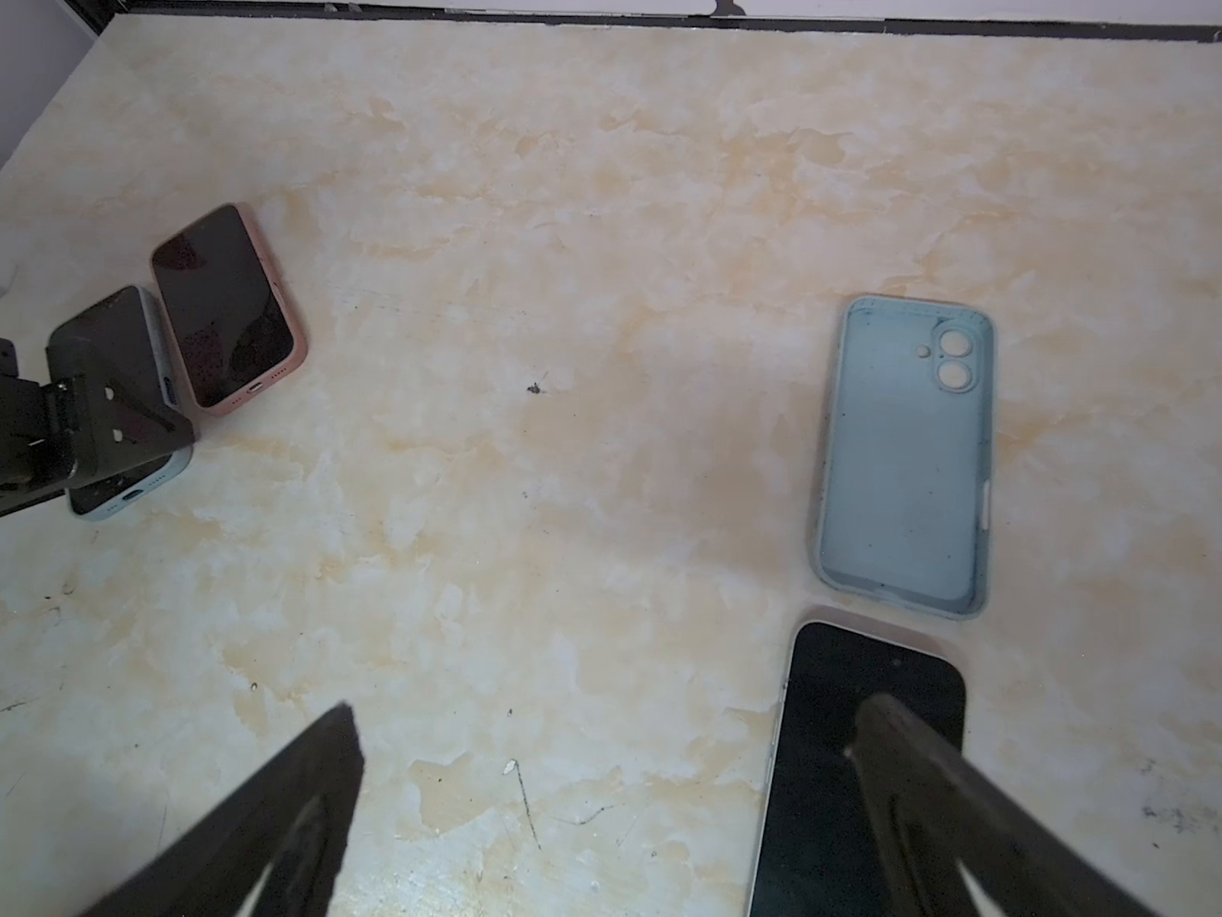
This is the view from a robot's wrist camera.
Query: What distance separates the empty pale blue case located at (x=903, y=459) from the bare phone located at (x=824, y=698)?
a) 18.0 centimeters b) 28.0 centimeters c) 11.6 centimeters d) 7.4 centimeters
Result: c
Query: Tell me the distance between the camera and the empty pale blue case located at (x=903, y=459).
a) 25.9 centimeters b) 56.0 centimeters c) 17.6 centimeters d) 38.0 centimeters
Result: a
